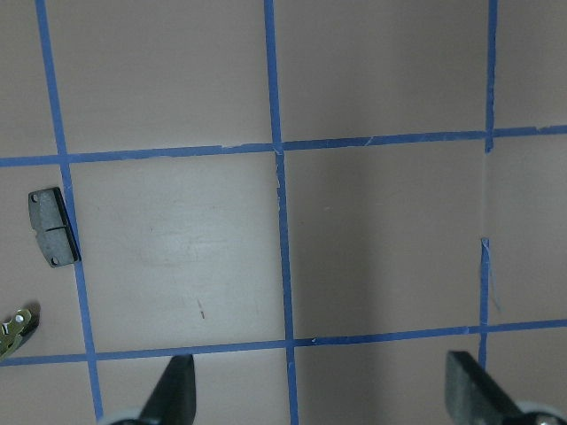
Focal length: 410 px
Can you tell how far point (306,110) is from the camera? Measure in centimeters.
Point (306,110) is at a depth of 45.7 cm.

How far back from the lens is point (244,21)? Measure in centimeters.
The camera is separated from point (244,21) by 43.9 cm.

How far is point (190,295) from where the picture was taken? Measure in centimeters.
The distance between the lens and point (190,295) is 48.8 cm.

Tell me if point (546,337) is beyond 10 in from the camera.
Yep.

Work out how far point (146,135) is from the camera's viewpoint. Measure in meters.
Point (146,135) has a depth from the camera of 0.455 m.

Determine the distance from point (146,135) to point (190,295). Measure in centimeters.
The direct distance between point (146,135) and point (190,295) works out to 19.1 cm.

